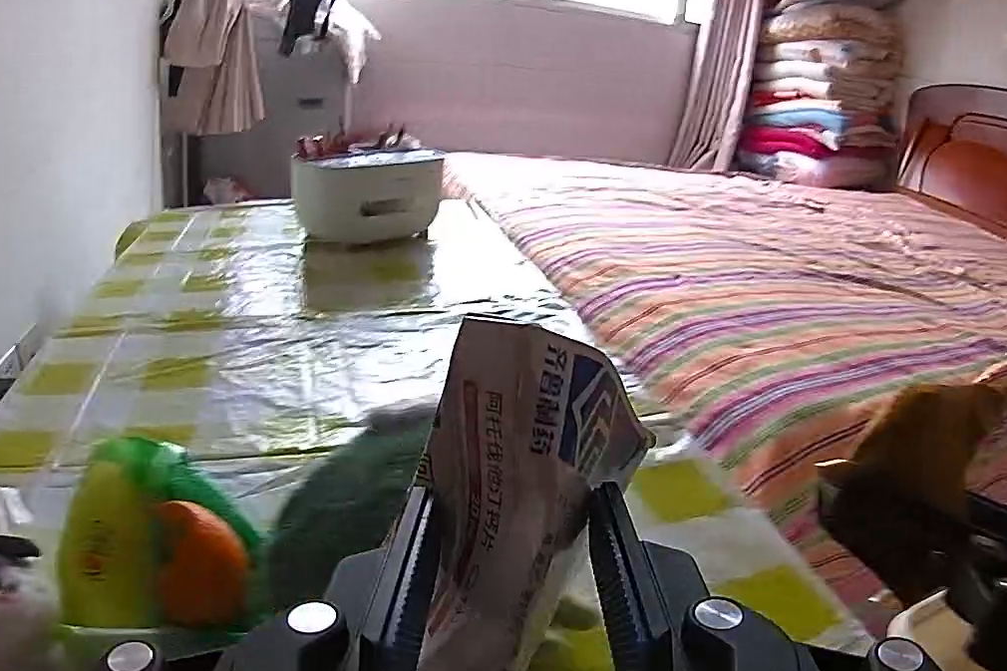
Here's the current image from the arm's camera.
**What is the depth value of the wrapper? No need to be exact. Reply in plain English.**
5 inches.

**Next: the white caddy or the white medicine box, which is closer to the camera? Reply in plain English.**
I'd say the white medicine box.

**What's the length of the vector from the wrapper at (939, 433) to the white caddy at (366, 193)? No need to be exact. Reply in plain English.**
Just about 28 inches.

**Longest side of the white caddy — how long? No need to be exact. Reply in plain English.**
Approximately 8 inches.

